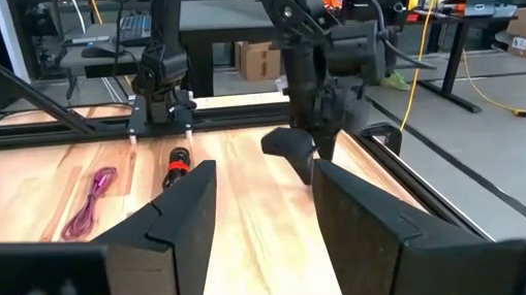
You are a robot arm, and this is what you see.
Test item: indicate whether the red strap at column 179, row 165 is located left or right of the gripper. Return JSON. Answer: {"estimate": "left"}
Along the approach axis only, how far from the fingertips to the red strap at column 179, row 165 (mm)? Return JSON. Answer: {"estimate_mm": 359}
